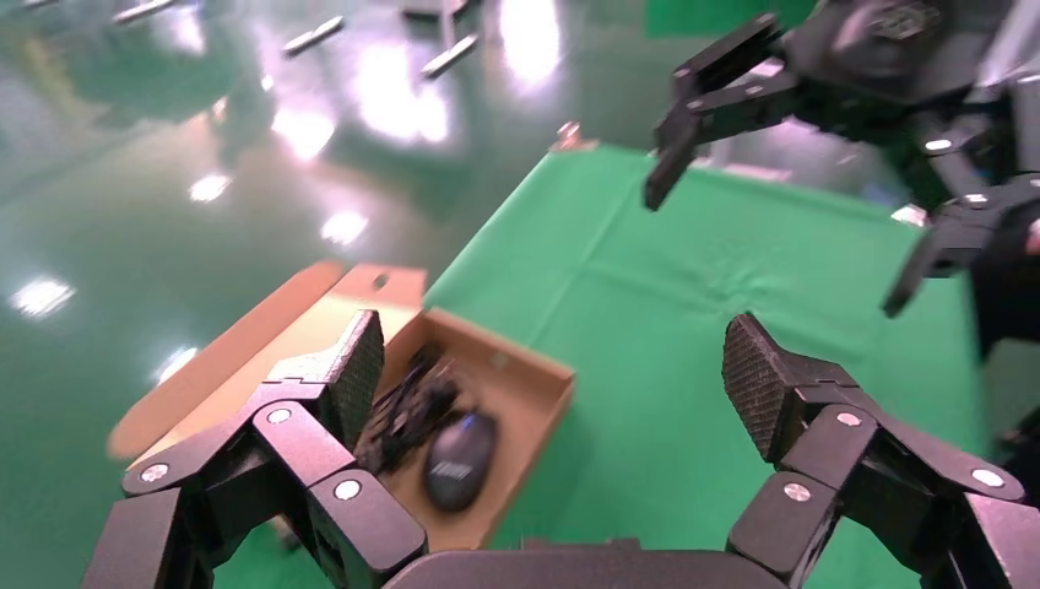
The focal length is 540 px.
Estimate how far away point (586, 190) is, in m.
0.813
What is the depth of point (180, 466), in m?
0.092
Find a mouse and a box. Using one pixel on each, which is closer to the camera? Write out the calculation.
Mouse: at (459, 457), depth ~ 48.1 cm
Box: at (540, 381), depth ~ 54.7 cm
Compare the depths: 48.1 < 54.7
Answer: mouse
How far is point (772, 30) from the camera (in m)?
0.270
